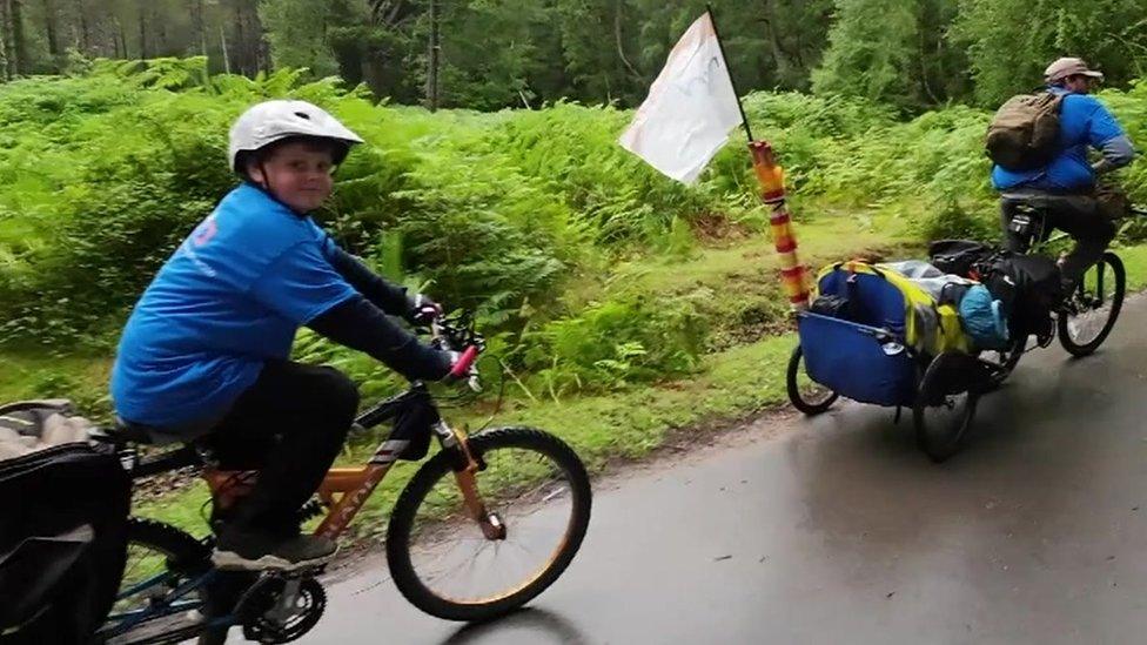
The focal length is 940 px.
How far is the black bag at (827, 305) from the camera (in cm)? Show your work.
Edge pixels: (811, 304), (849, 311)
Actual span ≈ 23.2 cm
Span in pixels = sqrt((849 - 811)^2 + (311 - 304)^2) = 39 px
Distance = focal length * actual span / span in pixels = 940 * 23.2 / 39 = 559.2 cm
